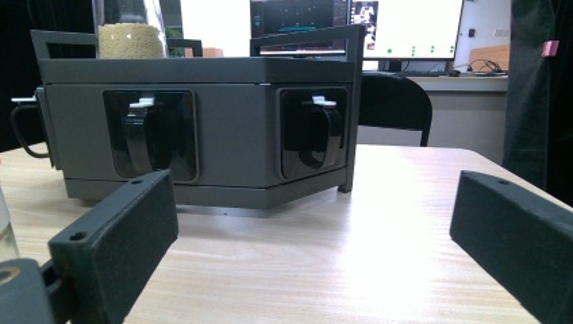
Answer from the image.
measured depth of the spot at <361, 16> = 1730 millimeters
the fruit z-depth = not in the image
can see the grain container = yes
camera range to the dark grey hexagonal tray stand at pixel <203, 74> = 236 millimeters
